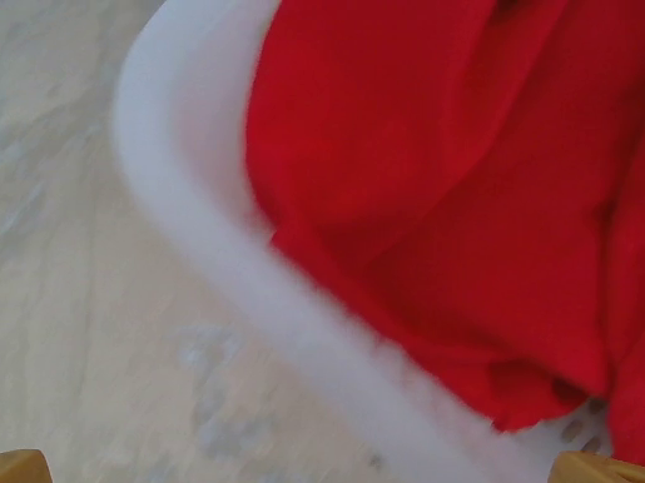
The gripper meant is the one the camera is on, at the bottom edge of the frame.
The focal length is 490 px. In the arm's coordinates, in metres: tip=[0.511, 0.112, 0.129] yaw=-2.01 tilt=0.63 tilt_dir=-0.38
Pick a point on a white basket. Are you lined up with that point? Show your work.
White basket: at (462, 456)
Where the gripper would land if lowered straight down: (311, 422)
Error right in the image ≈ 0.061 m
Error up in the image ≈ -0.013 m
Image right, in the arm's axes = (cos(yaw), sin(yaw)) = (cos(-2.01), sin(-2.01)) = (-0.425, -0.905)
Image up, in the arm's axes = (-sin(yaw), cos(yaw)) = (0.905, -0.425)
Move = error right · image right + error up · image up = 0.061 · (-0.425, -0.905) + (-0.013) · (0.905, -0.425) = (-0.038, -0.050) m
Goal = tip + move = (0.511, 0.112) + (-0.038, -0.050) = (0.473, 0.062) m
Length of the move = √((-0.038)² + (-0.050)²) = 0.063 m
Lined up (within 0.02 m)? 0.063 ≥ 0.02, so no
